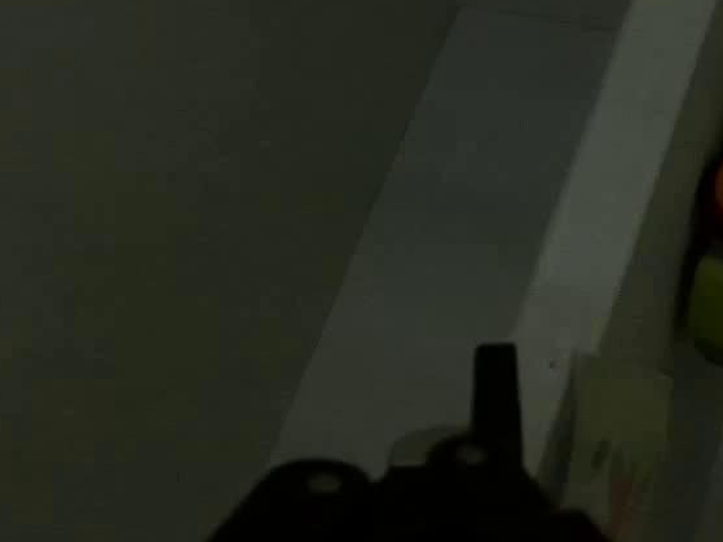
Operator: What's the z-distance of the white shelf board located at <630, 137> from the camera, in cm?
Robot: 20.9 centimetres
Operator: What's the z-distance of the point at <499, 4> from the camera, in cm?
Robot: 69.6 centimetres
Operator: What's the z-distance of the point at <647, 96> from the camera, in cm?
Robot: 21.1 centimetres
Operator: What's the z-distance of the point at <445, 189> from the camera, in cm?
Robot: 66.7 centimetres
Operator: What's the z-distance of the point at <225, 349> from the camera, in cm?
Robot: 57.7 centimetres
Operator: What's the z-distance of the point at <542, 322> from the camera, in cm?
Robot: 20.1 centimetres
